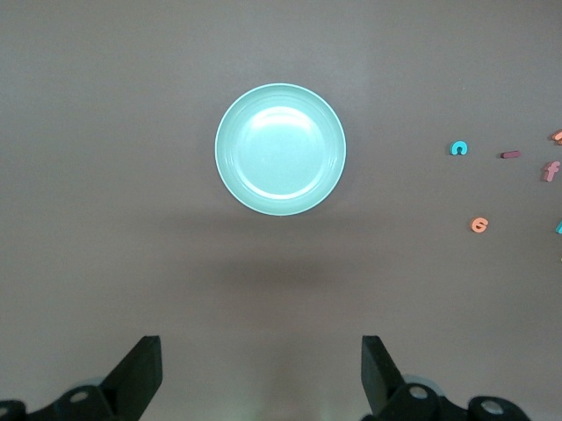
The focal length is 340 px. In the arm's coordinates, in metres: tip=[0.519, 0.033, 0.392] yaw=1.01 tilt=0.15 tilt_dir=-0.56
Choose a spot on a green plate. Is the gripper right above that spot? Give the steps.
Green plate: at (279, 142)
Where the gripper would land: (276, 194)
Offset right in the image ≈ 0.006 m
Offset up in the image ≈ 0.082 m
Image right, in the arm's axes = (cos(yaw), sin(yaw)) = (cos(1.01), sin(1.01)) = (0.532, 0.847)
Image up, in the arm's axes = (-sin(yaw), cos(yaw)) = (-0.847, 0.532)
Move = offset right × image right + offset up × image up = 0.006 × (0.532, 0.847) + 0.082 × (-0.847, 0.532) = (-0.066, 0.049) m
New position = tip + move = (0.519, 0.033) + (-0.066, 0.049) = (0.453, 0.082) m
Length of the move = √((-0.066)² + 0.049²) = 0.082 m
Lined up (within 0.02 m)? 0.082 ≥ 0.02, so no
